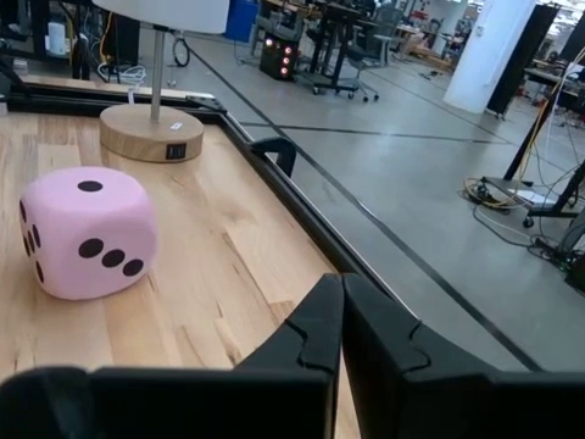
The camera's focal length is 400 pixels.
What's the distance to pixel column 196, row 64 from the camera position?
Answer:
About 4.63 metres
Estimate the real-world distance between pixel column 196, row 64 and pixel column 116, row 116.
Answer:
About 4.48 metres
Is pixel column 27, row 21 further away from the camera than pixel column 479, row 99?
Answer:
Nope
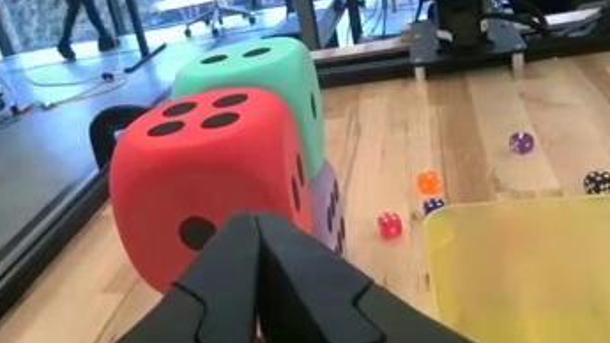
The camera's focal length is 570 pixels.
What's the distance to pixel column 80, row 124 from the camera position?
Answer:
About 3.72 metres
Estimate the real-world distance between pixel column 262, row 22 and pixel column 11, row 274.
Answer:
About 4.37 metres
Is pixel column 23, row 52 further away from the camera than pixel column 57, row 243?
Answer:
Yep
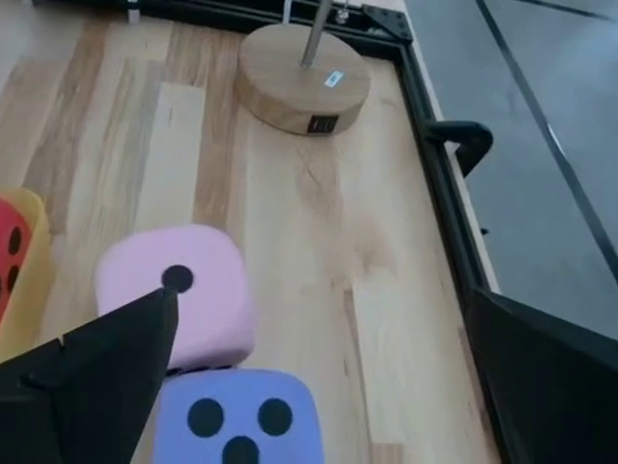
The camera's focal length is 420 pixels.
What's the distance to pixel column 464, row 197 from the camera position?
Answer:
About 0.43 metres
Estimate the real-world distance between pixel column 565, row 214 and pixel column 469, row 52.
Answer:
About 1.03 metres
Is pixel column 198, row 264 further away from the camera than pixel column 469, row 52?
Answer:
Nope
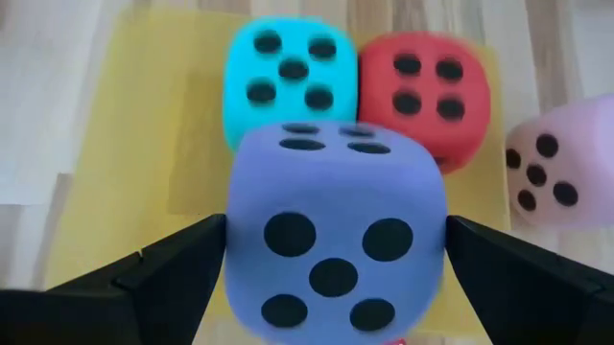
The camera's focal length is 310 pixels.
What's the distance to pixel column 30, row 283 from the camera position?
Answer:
About 0.22 metres
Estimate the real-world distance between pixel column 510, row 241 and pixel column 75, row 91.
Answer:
About 0.32 metres
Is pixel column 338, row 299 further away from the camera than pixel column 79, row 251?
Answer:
Nope
